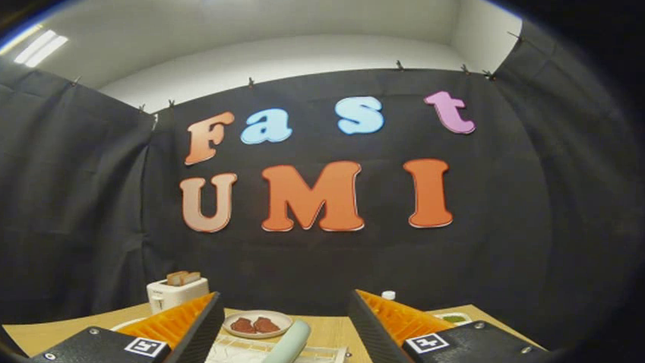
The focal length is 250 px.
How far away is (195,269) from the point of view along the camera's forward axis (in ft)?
2.541

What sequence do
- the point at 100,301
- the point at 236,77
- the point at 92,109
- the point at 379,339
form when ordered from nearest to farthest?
the point at 379,339 → the point at 100,301 → the point at 92,109 → the point at 236,77

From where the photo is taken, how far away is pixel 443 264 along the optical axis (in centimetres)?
68.4

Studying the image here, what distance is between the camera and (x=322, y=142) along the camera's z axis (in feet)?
2.811

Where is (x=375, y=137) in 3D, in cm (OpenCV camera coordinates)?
(18.6, -17.4, 83.7)

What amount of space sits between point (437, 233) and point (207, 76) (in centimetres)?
175.4

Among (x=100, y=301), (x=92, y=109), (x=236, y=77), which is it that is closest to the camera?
(x=100, y=301)

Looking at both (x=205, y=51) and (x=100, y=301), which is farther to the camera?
(x=205, y=51)

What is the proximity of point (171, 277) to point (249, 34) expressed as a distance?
2.051 m

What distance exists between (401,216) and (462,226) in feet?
0.724

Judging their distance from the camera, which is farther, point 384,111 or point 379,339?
point 384,111

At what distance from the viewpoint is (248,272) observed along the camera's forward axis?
0.749 m

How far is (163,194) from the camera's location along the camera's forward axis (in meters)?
0.901

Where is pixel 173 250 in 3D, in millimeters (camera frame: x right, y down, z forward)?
(-586, 305, 822)

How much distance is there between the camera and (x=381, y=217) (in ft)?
2.462

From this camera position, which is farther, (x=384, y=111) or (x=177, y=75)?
(x=177, y=75)

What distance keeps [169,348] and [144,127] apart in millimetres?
1339

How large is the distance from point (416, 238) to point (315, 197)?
35.6 centimetres

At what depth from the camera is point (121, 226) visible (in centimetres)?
79.4

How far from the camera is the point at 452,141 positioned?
0.804 m

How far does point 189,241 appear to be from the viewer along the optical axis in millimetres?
816

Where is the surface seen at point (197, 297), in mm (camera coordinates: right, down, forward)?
(-348, 376, 567)

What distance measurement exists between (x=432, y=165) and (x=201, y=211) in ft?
2.788
